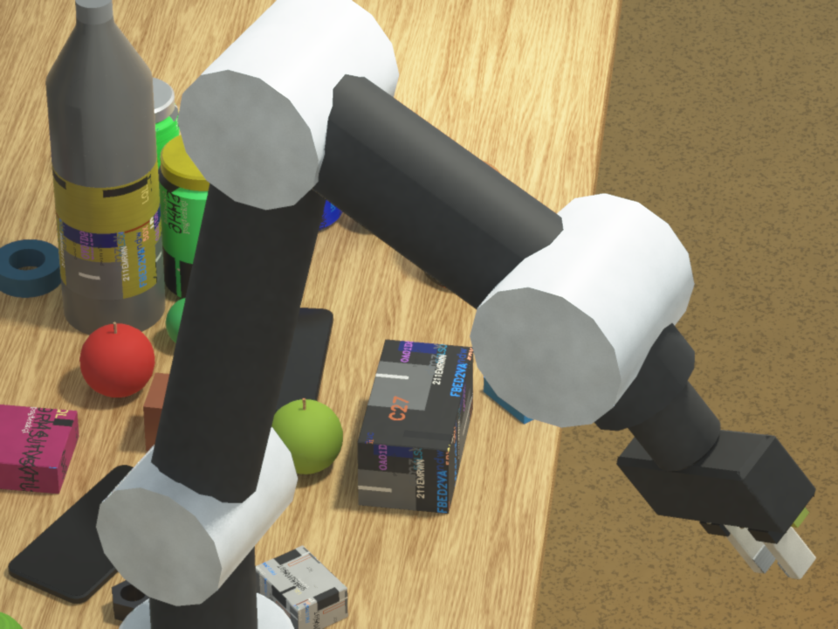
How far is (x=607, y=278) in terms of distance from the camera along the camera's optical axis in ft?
7.35

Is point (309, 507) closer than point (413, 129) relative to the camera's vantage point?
No

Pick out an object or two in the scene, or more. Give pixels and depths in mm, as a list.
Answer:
- box [415, 426]: 2867 mm
- bottle [105, 176]: 2973 mm

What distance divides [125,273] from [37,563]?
1.037 ft

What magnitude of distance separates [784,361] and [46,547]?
160.6 cm

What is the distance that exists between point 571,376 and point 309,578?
22.77 inches

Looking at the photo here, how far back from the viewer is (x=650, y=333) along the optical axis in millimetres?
2261

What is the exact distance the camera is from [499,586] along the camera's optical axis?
2.81 metres

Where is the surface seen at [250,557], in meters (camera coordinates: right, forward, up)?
(-0.124, 2.646, -0.178)

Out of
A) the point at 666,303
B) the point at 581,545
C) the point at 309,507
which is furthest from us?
the point at 581,545

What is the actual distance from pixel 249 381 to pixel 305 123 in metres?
0.26

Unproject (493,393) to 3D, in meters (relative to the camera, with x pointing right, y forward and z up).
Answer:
(0.062, 2.996, -0.066)

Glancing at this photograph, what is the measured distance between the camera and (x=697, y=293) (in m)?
4.38

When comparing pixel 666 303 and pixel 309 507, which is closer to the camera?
pixel 666 303

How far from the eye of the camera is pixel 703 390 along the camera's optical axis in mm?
4222

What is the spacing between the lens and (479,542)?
2.85 m

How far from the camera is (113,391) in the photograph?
2.98 metres

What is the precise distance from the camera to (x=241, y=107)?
232.1 centimetres
